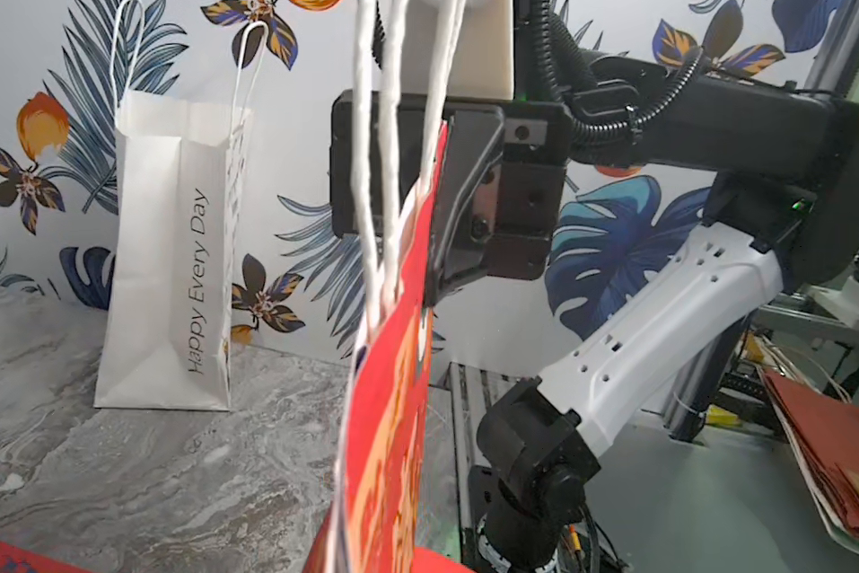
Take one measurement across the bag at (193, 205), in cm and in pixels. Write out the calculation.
Real size ≈ 10.9 cm
Edges: (119, 202), (238, 208)
Size in the image = √((238 - 119)² + (208 - 202)²) = 119 px
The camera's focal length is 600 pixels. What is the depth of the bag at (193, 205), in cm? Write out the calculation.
Depth = focal length × real size / size in the image = 600 × 10.9 / 119 = 55.0 cm
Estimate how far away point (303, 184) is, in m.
0.764
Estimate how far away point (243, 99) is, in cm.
73.4
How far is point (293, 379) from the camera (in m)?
0.735
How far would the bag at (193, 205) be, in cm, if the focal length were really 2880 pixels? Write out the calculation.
Depth = focal length × real size / size in the image = 2880 × 10.9 / 119 = 263.8 cm
